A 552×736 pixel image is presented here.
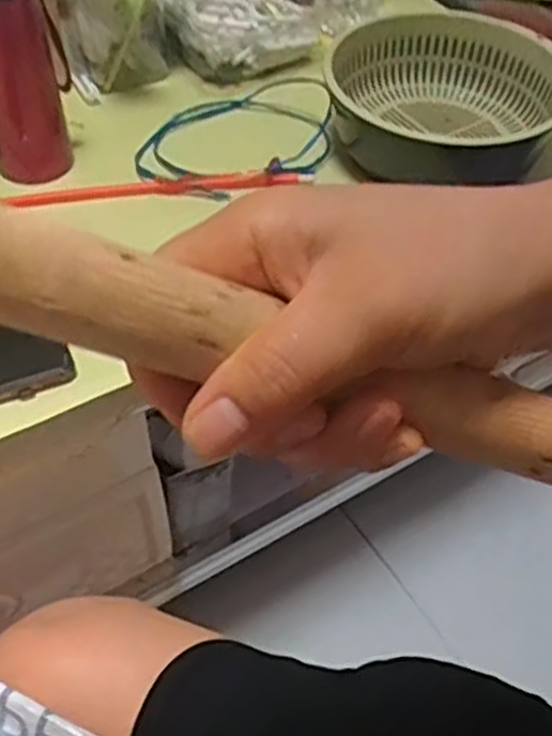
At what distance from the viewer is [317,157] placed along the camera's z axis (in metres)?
0.780

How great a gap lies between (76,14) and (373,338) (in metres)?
0.729

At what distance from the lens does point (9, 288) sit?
19.3 centimetres

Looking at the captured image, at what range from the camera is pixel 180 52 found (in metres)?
0.854

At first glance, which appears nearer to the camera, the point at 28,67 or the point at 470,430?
the point at 470,430

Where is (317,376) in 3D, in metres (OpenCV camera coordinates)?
(0.010, 0.002, 0.197)

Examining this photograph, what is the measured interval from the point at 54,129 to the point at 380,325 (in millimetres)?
607

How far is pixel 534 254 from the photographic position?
8.79 inches

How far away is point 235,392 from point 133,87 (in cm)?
74.7

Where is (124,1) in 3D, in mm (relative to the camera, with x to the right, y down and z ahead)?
(-147, -357, 795)

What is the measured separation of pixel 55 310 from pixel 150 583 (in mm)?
734

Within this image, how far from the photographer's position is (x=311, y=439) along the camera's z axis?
0.218m

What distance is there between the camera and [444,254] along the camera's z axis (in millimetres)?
209

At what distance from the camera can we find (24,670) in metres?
0.450

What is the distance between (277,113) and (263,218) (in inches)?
24.99

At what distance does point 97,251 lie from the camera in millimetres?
200

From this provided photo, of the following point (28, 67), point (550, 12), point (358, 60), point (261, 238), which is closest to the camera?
point (261, 238)

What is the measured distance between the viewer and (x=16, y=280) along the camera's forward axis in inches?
7.61

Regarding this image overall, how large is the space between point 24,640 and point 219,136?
19.80 inches

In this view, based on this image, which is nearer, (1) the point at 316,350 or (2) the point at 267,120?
(1) the point at 316,350

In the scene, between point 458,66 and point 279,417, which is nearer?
point 279,417

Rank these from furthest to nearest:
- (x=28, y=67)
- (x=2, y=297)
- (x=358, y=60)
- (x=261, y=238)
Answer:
(x=358, y=60), (x=28, y=67), (x=261, y=238), (x=2, y=297)

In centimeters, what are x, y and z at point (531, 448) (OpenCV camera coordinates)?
(7.9, 2.5, 24.2)
